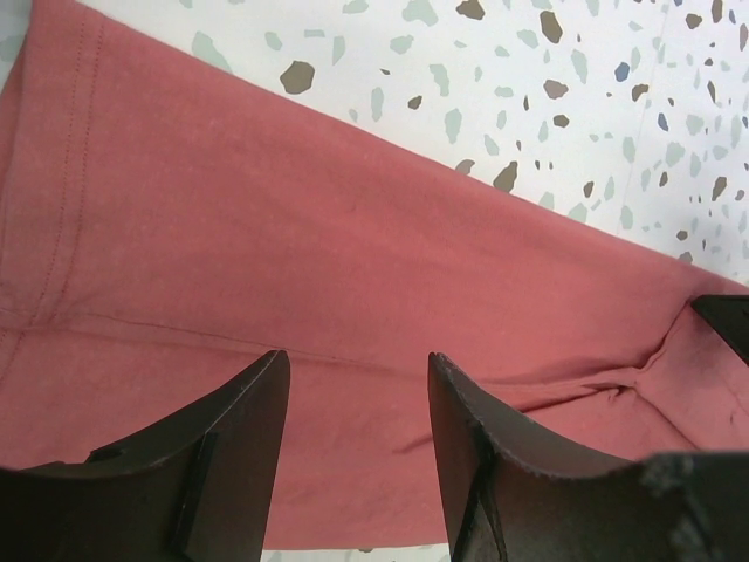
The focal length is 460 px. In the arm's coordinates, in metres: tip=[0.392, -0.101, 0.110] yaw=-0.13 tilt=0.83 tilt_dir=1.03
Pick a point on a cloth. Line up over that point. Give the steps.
Cloth: at (293, 234)
Going straight down, the gripper lands at: (287, 314)
Gap right in the image ≈ 0.003 m
Gap up in the image ≈ 0.041 m
Image right, in the arm's axes = (cos(yaw), sin(yaw)) = (cos(-0.13), sin(-0.13)) = (0.992, -0.130)
Image up, in the arm's axes = (-sin(yaw), cos(yaw)) = (0.130, 0.992)
Move = gap right × image right + gap up × image up = 0.003 × (0.992, -0.130) + 0.041 × (0.130, 0.992) = (0.008, 0.040) m
New position = tip + move = (0.392, -0.101) + (0.008, 0.040) = (0.400, -0.061) m
Length of the move = √(0.008² + 0.040²) = 0.041 m
Lined up before moving (within 0.02 m)? 0.041 ≥ 0.02, so no
